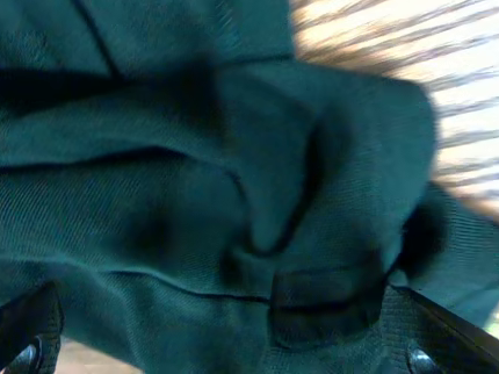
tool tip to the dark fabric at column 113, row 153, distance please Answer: around 5.2 cm
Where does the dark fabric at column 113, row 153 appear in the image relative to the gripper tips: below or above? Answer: above
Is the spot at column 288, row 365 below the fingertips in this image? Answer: yes
